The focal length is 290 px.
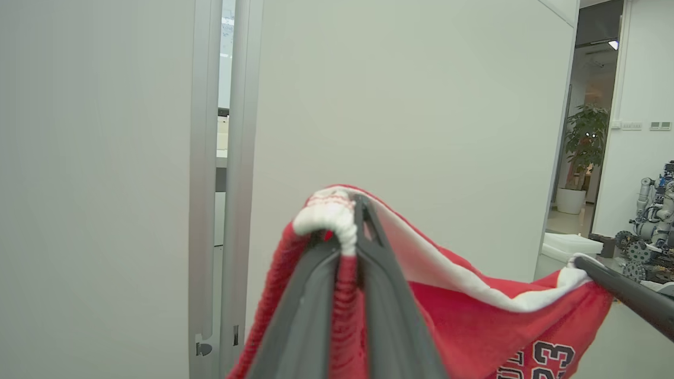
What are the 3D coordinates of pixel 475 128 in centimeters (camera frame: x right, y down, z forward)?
(32.0, -14.2, 66.2)

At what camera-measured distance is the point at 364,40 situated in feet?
1.595

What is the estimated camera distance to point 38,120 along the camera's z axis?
0.298 m

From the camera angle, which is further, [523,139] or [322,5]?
[523,139]

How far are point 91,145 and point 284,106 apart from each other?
0.798 ft

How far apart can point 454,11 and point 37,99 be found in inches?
26.88

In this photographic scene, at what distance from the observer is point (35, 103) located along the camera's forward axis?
294 mm

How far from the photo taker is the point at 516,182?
785mm

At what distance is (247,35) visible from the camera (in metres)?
0.395

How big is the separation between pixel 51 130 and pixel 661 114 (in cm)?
439.8

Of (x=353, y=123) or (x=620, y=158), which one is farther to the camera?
(x=620, y=158)

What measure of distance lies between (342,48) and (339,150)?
166mm

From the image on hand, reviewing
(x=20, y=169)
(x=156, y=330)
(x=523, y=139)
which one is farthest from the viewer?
(x=523, y=139)

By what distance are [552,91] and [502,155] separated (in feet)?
0.936

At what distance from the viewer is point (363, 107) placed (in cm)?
50.5

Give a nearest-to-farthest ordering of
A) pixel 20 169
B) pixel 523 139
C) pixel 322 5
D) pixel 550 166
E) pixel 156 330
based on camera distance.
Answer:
pixel 20 169
pixel 156 330
pixel 322 5
pixel 523 139
pixel 550 166

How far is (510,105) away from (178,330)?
0.838 meters

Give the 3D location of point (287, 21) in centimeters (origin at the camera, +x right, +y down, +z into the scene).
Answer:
(-7.2, -24.6, 41.8)

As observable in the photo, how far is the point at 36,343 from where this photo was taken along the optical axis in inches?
12.74

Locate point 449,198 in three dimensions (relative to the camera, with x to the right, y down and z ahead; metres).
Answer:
(0.257, 0.020, 0.655)

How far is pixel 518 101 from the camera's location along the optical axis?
0.733 m

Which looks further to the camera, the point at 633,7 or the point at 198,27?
the point at 633,7

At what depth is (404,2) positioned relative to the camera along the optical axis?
1.687ft
